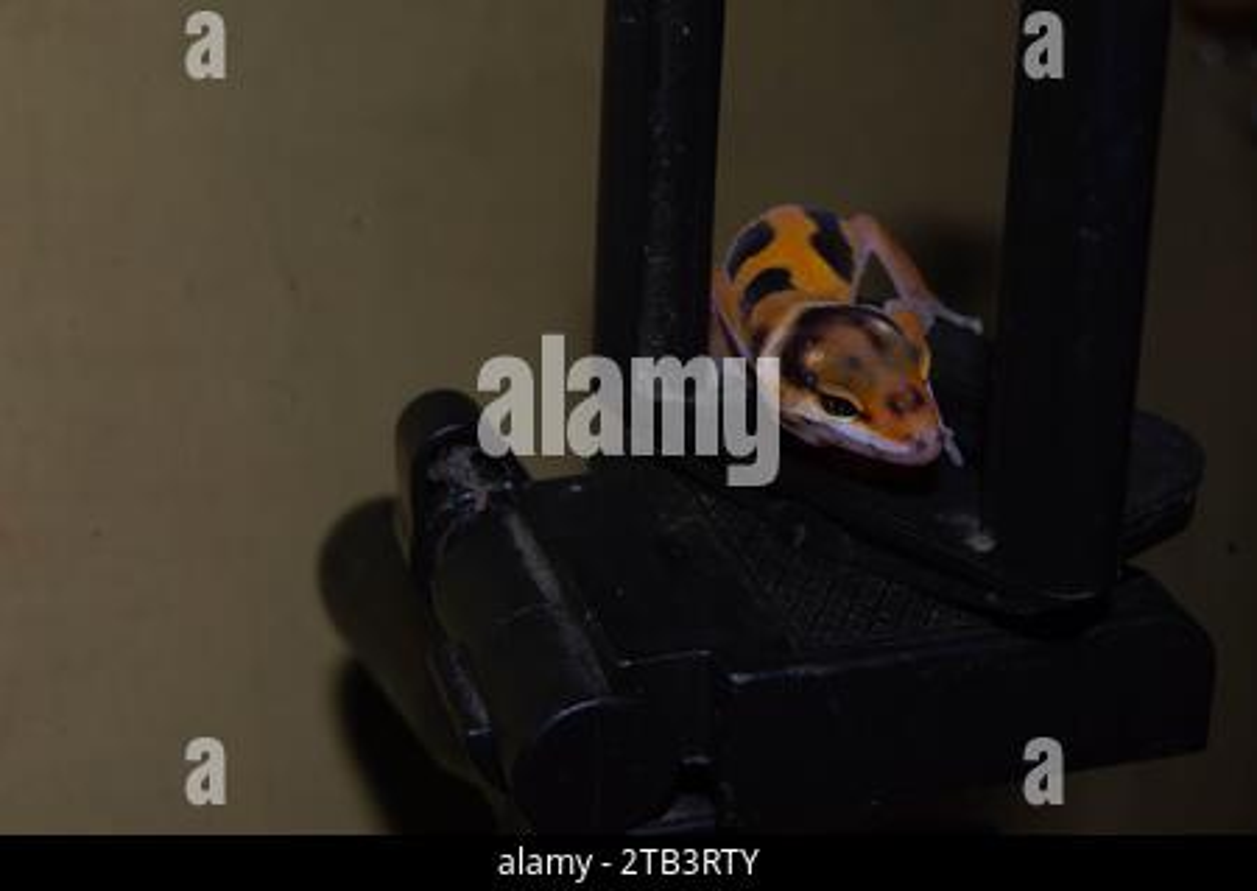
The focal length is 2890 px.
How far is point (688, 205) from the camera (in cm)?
31.5
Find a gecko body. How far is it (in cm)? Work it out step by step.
Pixel: (836, 333)
Edges: (752, 222), (934, 459)
Apparent size = √((934 - 752)² + (459 - 222)²) = 299 px
Actual size ≈ 3.2 cm
Distance = focal length × actual size / apparent size = 2890 × 3.2 / 299 = 30.9 cm
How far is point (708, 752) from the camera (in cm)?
28.4
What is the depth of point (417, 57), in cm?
38.9
